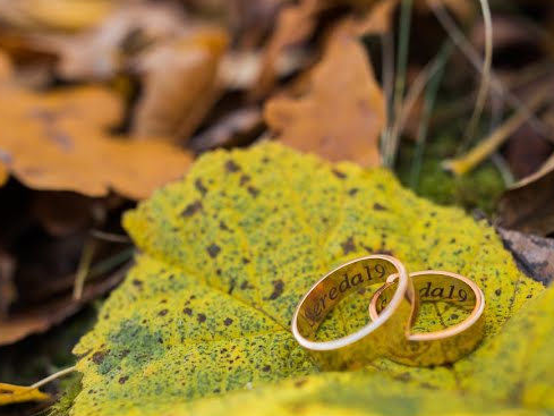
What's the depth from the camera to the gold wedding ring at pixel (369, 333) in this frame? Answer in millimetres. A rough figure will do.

144mm.

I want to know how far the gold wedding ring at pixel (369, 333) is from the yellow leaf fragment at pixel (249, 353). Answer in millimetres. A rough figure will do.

24mm.

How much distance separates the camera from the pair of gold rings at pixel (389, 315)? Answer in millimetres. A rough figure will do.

143mm.

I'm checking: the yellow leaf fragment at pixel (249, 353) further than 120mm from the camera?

Yep.

